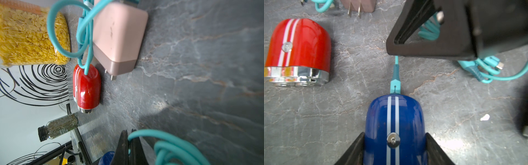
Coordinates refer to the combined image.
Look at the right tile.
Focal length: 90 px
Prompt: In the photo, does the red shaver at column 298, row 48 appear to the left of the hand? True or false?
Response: True

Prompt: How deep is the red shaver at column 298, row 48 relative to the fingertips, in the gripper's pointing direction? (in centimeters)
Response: 3.3cm.

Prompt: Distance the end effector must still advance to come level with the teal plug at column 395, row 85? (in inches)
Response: About 1.0in along the axis.

